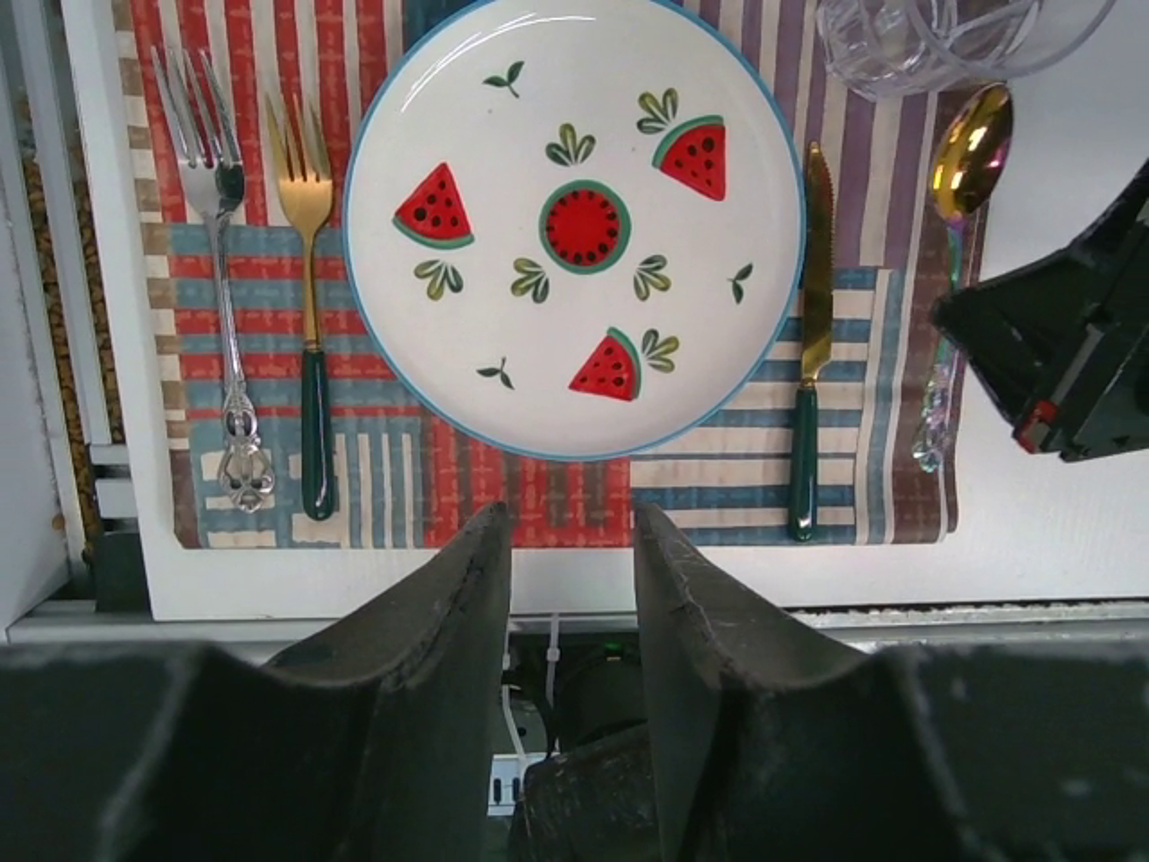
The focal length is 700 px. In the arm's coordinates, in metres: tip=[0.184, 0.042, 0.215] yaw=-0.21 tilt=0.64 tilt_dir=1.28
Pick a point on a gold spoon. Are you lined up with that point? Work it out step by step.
Gold spoon: pixel (972, 153)
Where the gripper would land if it went straight down: (549, 376)
Offset right in the picture: about 0.185 m
Offset up in the picture: about 0.100 m
Picture right, in the arm's axes = (cos(yaw), sin(yaw)) = (cos(-0.21), sin(-0.21)) = (0.978, -0.208)
Picture up, in the arm's axes = (-sin(yaw), cos(yaw)) = (0.208, 0.978)
Move = offset right * picture right + offset up * picture up = 0.185 * (0.978, -0.208) + 0.100 * (0.208, 0.978) = (0.202, 0.059) m
Target = tip + move = (0.184, 0.042) + (0.202, 0.059) = (0.386, 0.101) m
Distance to move = sqrt(0.202^2 + 0.059^2) = 0.210 m
Lined up (within 0.02 m)? 0.210 >= 0.02, so no
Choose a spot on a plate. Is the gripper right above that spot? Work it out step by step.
Plate: pixel (577, 214)
Where the gripper would land if it went straight down: (549, 376)
Offset right in the picture: about 0.014 m
Offset up in the picture: about 0.075 m
Picture right, in the arm's axes = (cos(yaw), sin(yaw)) = (cos(-0.21), sin(-0.21)) = (0.978, -0.208)
Picture up, in the arm's axes = (-sin(yaw), cos(yaw)) = (0.208, 0.978)
Move = offset right * picture right + offset up * picture up = 0.014 * (0.978, -0.208) + 0.075 * (0.208, 0.978) = (0.029, 0.070) m
Target = tip + move = (0.184, 0.042) + (0.029, 0.070) = (0.213, 0.112) m
Distance to move = sqrt(0.029^2 + 0.070^2) = 0.076 m
Lined up (within 0.02 m)? 0.076 >= 0.02, so no
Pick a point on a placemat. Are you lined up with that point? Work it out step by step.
Placemat: pixel (413, 474)
Where the gripper would land if it went straight down: (549, 376)
Offset right in the picture: about -0.069 m
Offset up in the picture: about -0.050 m
Picture right, in the arm's axes = (cos(yaw), sin(yaw)) = (cos(-0.21), sin(-0.21)) = (0.978, -0.208)
Picture up, in the arm's axes = (-sin(yaw), cos(yaw)) = (0.208, 0.978)
Move = offset right * picture right + offset up * picture up = -0.069 * (0.978, -0.208) + (-0.050) * (0.208, 0.978) = (-0.078, -0.035) m
Target = tip + move = (0.184, 0.042) + (-0.078, -0.035) = (0.106, 0.007) m
Distance to move = sqrt((-0.078)^2 + (-0.035)^2) = 0.085 m
Lined up (within 0.02 m)? 0.085 >= 0.02, so no
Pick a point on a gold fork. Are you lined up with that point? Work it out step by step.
Gold fork: pixel (306, 184)
Where the gripper would land if it went straight down: (549, 376)
Offset right in the picture: about -0.109 m
Offset up in the picture: about 0.089 m
Picture right, in the arm's axes = (cos(yaw), sin(yaw)) = (cos(-0.21), sin(-0.21)) = (0.978, -0.208)
Picture up, in the arm's axes = (-sin(yaw), cos(yaw)) = (0.208, 0.978)
Move = offset right * picture right + offset up * picture up = -0.109 * (0.978, -0.208) + 0.089 * (0.208, 0.978) = (-0.088, 0.110) m
Target = tip + move = (0.184, 0.042) + (-0.088, 0.110) = (0.096, 0.152) m
Distance to move = sqrt((-0.088)^2 + 0.110^2) = 0.141 m
Lined up (within 0.02 m)? 0.141 >= 0.02, so no
